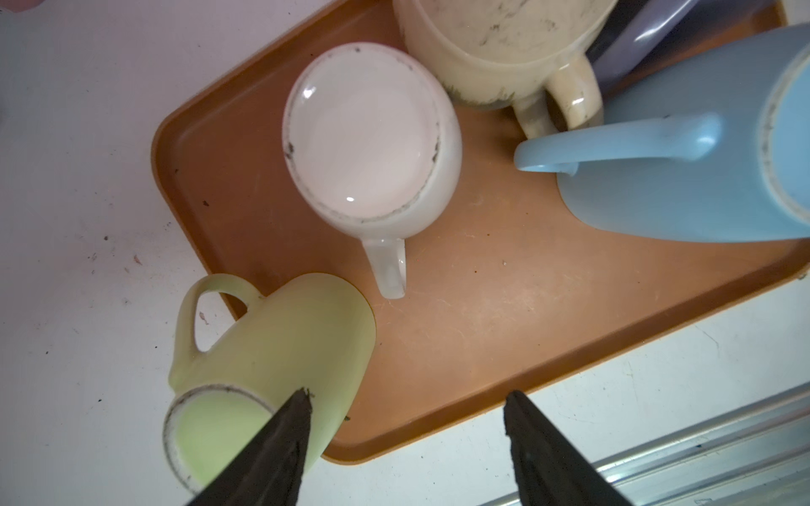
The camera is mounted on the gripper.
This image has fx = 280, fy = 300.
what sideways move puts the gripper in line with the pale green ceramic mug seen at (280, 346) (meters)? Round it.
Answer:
Left 0.06 m.
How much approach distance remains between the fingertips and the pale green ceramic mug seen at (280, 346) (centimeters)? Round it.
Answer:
3 cm.
